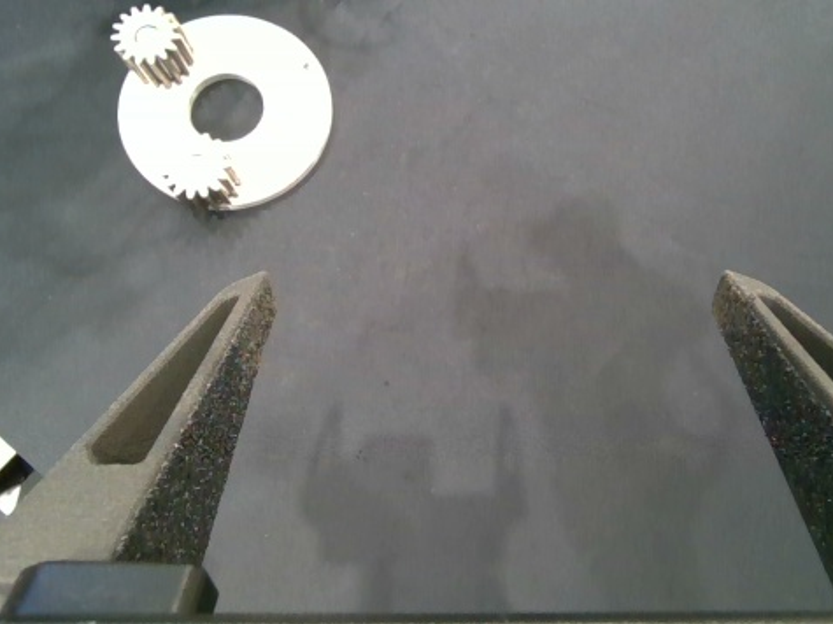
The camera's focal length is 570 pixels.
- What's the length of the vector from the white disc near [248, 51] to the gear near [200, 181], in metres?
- 0.100 metres
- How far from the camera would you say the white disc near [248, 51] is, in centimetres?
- 38.2 centimetres
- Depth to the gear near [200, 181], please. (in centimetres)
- 35.5 centimetres
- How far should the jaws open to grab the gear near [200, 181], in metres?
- 0.039 metres
